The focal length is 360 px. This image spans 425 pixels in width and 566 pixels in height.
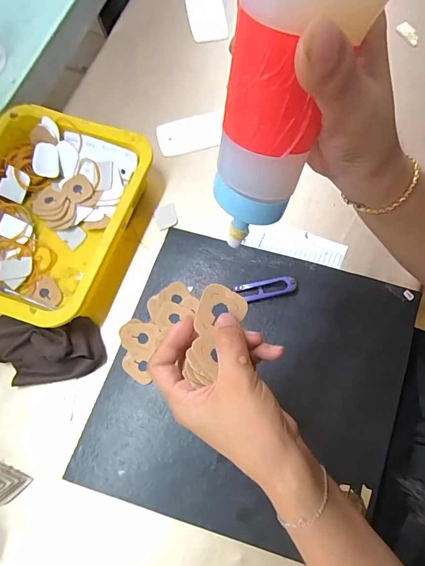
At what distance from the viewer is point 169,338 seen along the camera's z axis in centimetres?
25.5

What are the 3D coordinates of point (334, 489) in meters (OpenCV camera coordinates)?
(0.089, 0.153, 0.222)

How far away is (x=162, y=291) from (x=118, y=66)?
1.159ft

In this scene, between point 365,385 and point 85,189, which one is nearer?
point 365,385

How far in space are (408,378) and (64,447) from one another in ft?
1.252

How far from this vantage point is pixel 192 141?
20.95 inches

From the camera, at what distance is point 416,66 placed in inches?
20.48

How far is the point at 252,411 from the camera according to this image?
20.6 centimetres

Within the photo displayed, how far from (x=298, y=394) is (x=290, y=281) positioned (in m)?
0.125

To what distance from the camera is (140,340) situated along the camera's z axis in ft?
1.290

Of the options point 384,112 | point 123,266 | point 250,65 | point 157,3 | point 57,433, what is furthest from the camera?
point 157,3

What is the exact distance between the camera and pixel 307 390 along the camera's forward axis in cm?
35.6

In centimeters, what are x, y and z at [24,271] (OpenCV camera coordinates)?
(-21.5, 0.1, 47.4)

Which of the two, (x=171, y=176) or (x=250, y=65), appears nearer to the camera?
(x=250, y=65)

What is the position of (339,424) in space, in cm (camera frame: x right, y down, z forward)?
(13.4, 15.4, 33.5)

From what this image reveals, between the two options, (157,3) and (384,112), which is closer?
(384,112)

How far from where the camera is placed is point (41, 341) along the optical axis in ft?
1.371

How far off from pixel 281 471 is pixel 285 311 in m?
0.217

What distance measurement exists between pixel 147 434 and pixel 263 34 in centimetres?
33.3

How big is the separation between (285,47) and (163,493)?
1.161ft

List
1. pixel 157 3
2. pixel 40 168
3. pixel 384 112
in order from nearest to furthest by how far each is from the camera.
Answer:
pixel 384 112, pixel 40 168, pixel 157 3

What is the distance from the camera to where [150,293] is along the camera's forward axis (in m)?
0.425

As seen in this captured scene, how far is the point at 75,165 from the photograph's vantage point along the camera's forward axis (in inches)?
20.56
